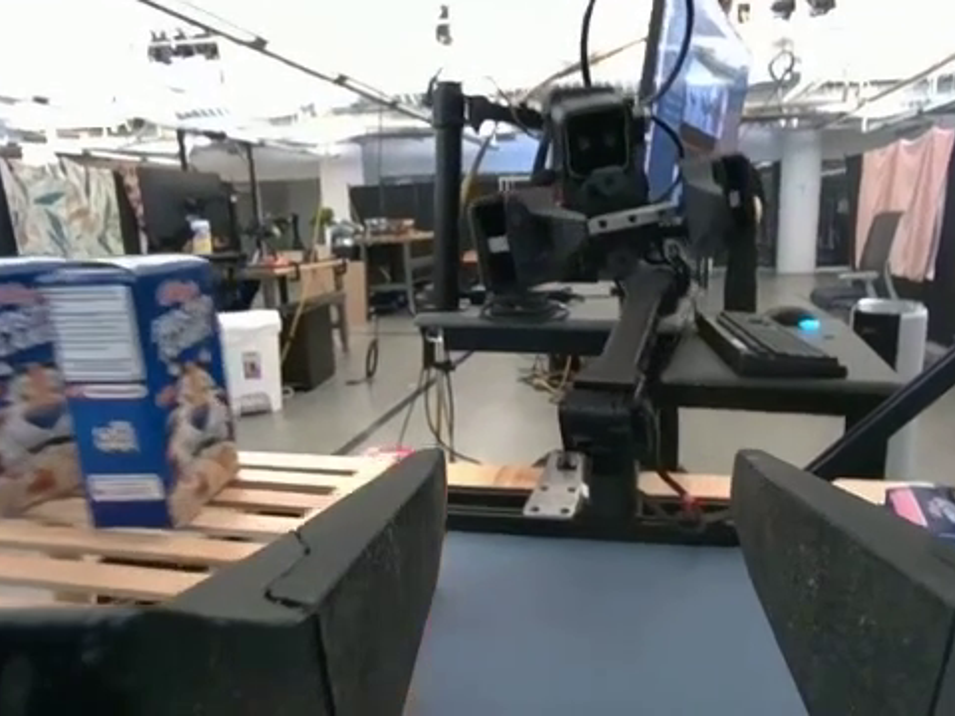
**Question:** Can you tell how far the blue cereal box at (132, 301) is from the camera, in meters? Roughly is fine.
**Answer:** 0.28 m

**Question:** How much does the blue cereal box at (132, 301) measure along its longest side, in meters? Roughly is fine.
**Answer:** 0.13 m

